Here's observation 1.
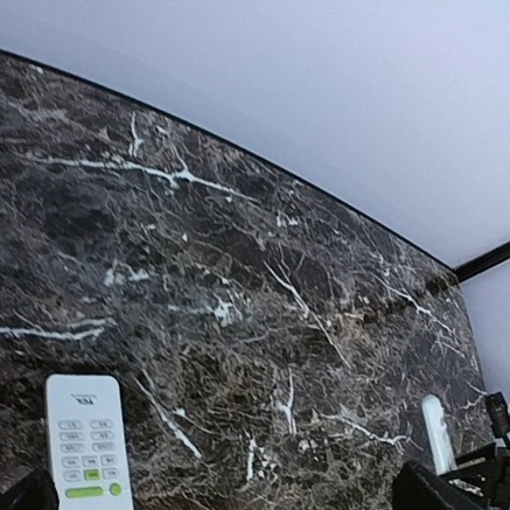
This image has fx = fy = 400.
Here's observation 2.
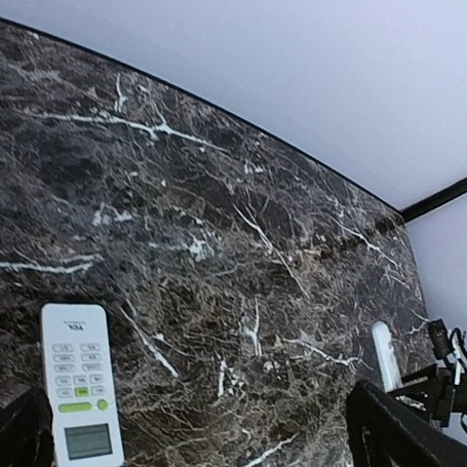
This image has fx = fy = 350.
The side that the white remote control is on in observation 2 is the left.
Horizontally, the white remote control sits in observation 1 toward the left.
